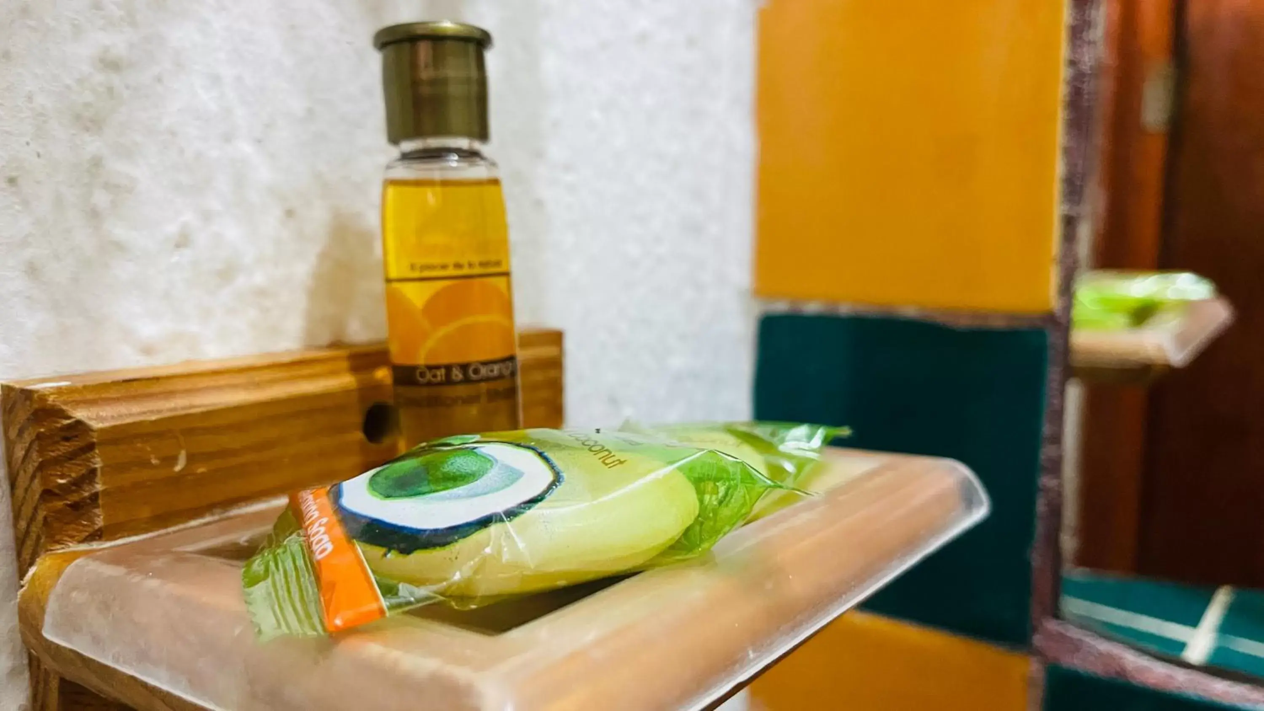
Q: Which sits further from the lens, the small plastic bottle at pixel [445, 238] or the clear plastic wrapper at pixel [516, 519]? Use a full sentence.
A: Between the small plastic bottle at pixel [445, 238] and the clear plastic wrapper at pixel [516, 519], the one that lies farther from the camera is the small plastic bottle.
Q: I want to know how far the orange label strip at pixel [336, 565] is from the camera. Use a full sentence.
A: The orange label strip at pixel [336, 565] has a depth from the camera of 182 millimetres.
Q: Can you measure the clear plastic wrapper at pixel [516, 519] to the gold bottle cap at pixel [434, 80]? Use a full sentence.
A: The 3D distance between the clear plastic wrapper at pixel [516, 519] and the gold bottle cap at pixel [434, 80] comes to 106 millimetres.
